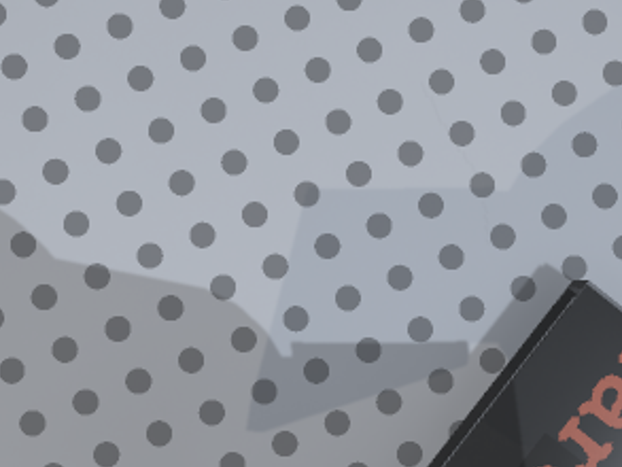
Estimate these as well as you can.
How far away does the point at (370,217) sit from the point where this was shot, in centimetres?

16.7 cm

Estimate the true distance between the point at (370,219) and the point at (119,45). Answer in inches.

2.4 in

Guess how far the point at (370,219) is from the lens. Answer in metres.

0.167 m

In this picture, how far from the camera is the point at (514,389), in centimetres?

15.5 cm

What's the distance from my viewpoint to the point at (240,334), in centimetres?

16.6 cm

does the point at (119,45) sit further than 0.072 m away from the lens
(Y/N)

Y

